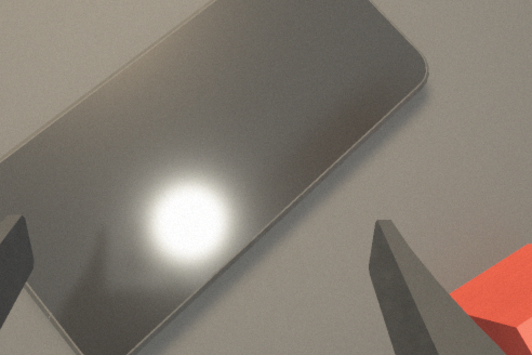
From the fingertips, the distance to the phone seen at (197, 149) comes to 0.057 meters.
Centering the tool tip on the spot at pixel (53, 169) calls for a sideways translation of 0.049 meters left.
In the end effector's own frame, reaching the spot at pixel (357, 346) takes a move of 0.045 meters right, 0.065 meters down and 0.030 meters forward.
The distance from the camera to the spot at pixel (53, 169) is 0.145 meters.
